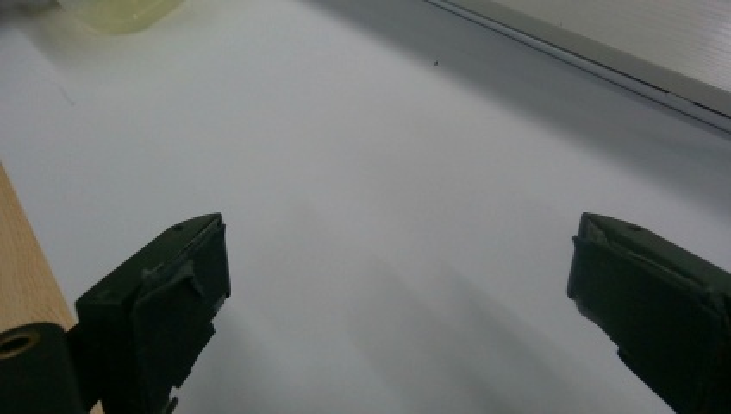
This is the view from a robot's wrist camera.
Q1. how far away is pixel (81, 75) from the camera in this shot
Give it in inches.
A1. The depth is 8.9 in.

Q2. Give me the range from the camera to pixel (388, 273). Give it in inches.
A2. About 5.5 in from the camera.

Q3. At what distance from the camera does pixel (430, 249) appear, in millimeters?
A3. 144 mm or so.

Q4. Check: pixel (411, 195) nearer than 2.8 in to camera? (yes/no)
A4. no

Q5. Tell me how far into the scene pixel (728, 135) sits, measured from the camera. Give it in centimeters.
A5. Depth: 15.5 cm.

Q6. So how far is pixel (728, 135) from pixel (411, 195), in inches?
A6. Roughly 5.3 in.

